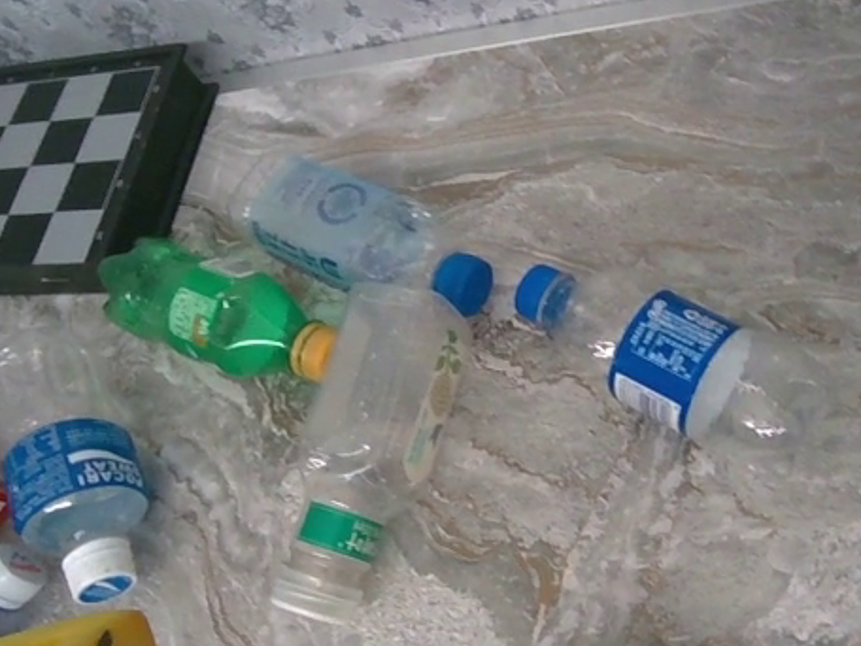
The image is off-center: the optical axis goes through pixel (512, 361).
Estimate the offset from the camera to the blue label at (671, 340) in centimetres, expressed along x right, y down, z forward.
(6.9, -0.9, 32.0)
